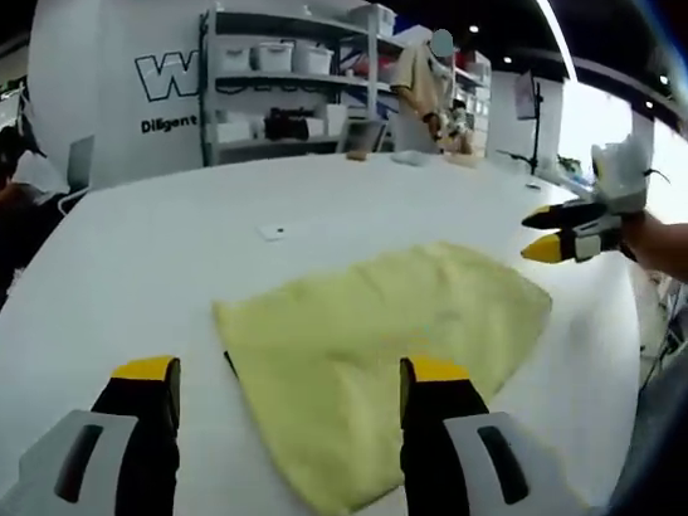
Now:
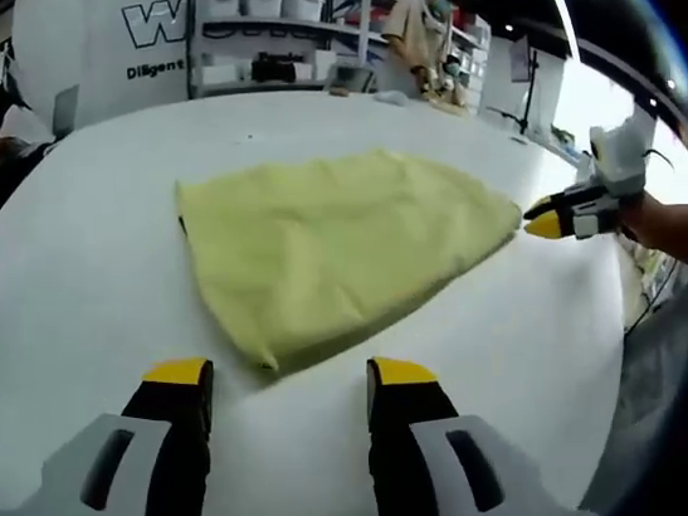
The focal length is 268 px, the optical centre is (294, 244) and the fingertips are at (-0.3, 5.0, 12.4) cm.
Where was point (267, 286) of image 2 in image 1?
[335, 450]
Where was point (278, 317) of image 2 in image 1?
[349, 478]
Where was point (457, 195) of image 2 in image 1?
[494, 293]
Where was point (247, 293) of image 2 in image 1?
[316, 456]
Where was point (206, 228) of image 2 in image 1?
[259, 374]
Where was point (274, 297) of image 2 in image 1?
[343, 458]
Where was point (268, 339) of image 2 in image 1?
[344, 499]
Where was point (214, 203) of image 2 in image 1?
[261, 337]
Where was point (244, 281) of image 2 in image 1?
[312, 443]
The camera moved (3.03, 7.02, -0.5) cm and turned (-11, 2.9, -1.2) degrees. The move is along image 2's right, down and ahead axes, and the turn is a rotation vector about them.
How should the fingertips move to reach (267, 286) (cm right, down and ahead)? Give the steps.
Match in image 1: (335, 450)
Lens distortion: too large to triangulate
Estimated depth ≈ 15.2 cm
Right of the camera = (x - centre x) * depth / focal length = (267 - 294) * 15.2 / 268 = -1.5 cm
Down from the camera = (y - centre y) * depth / focal length = (286 - 244) * 15.2 / 268 = 2.4 cm
Offset = (right, down, depth) - fingertips = (-1.5, 2.4, 15.2) - (-0.3, 5.0, 12.4) = (-1.2, -2.6, 2.8) cm
Between the fingers? no
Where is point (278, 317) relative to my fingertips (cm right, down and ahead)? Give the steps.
Match in image 1: (349, 478)
Lens distortion: too large to triangulate
Estimated depth ≈ 13.4 cm
Right of the camera = (x - centre x) * depth / focal length = (278 - 294) * 13.4 / 268 = -0.8 cm
Down from the camera = (y - centre y) * depth / focal length = (317 - 244) * 13.4 / 268 = 3.7 cm
Offset = (right, down, depth) - fingertips = (-0.8, 3.7, 13.4) - (-0.3, 5.0, 12.4) = (-0.5, -1.3, 1.0) cm
Between the fingers? maybe
